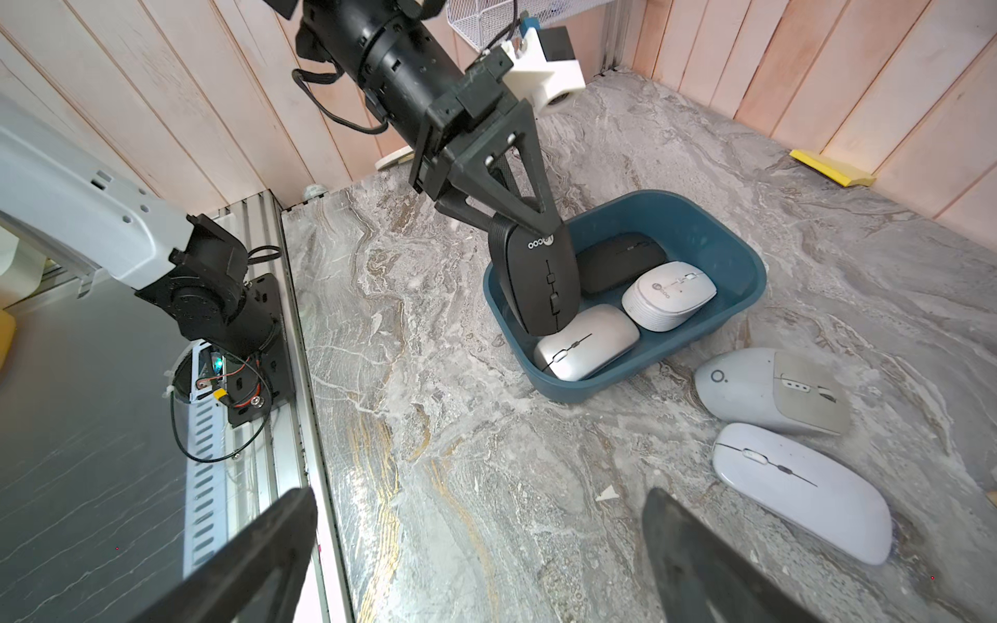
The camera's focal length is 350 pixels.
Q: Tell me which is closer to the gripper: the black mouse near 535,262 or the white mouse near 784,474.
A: The black mouse
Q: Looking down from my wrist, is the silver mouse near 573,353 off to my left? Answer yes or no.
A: No
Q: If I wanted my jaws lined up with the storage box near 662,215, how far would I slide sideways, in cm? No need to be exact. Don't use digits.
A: Twenty centimetres right
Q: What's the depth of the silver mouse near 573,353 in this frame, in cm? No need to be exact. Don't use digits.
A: Thirty-four centimetres
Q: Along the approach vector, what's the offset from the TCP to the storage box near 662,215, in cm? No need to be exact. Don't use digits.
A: Thirty-four centimetres
